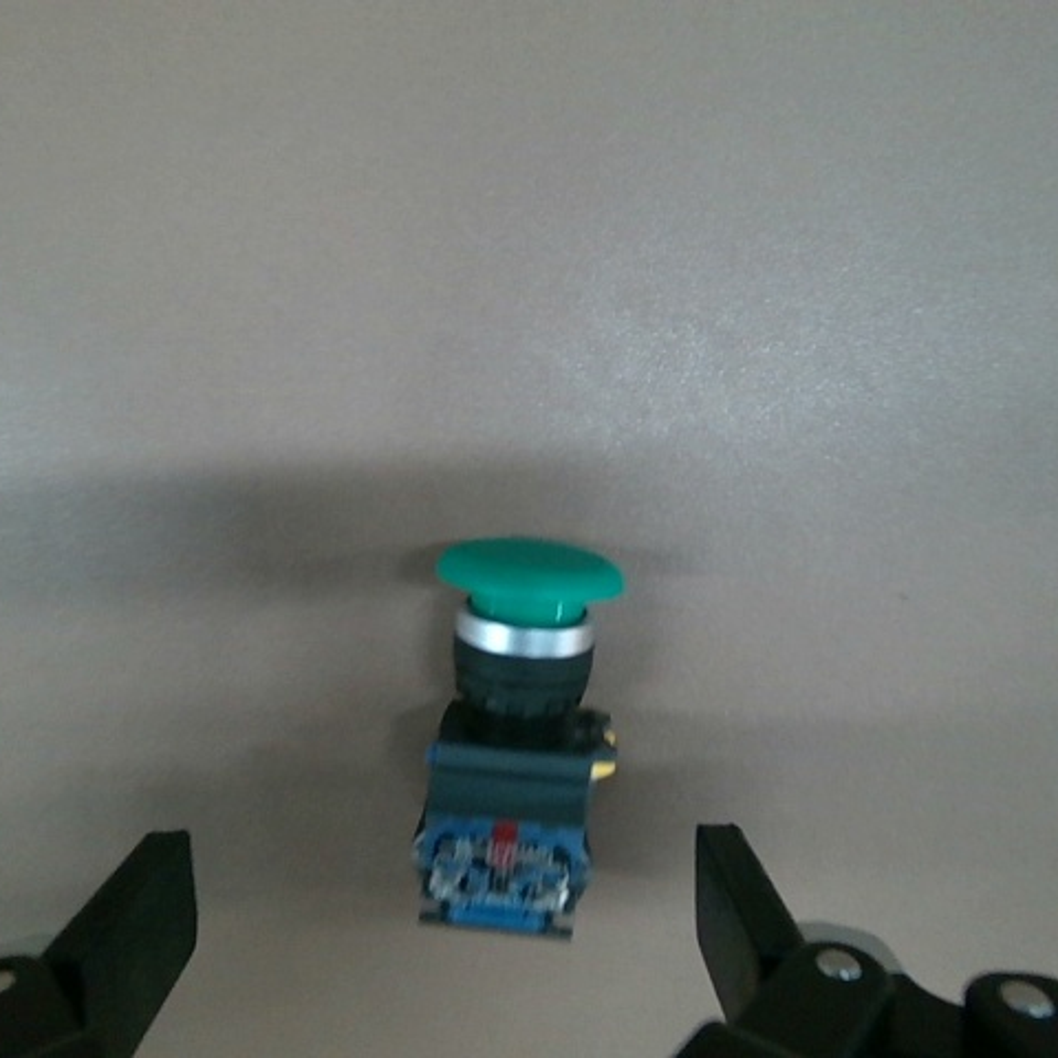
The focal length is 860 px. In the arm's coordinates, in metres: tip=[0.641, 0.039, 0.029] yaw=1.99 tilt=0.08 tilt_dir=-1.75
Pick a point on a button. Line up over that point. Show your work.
Button: pixel (519, 726)
Going straight down, the gripper lands at: (450, 821)
Gap right in the image ≈ 0.014 m
Gap up in the image ≈ 0.020 m
Image right, in the arm's axes = (cos(yaw), sin(yaw)) = (cos(1.99), sin(1.99)) = (-0.407, 0.913)
Image up, in the arm's axes = (-sin(yaw), cos(yaw)) = (-0.913, -0.407)
Move = gap right × image right + gap up × image up = 0.014 × (-0.407, 0.913) + 0.020 × (-0.913, -0.407) = (-0.024, 0.005) m
Goal = tip + move = (0.641, 0.039) + (-0.024, 0.005) = (0.617, 0.044) m
Distance to move = √((-0.024)² + 0.005²) = 0.025 m
Lined up already (within 0.02 m)? 0.025 ≥ 0.02, so no
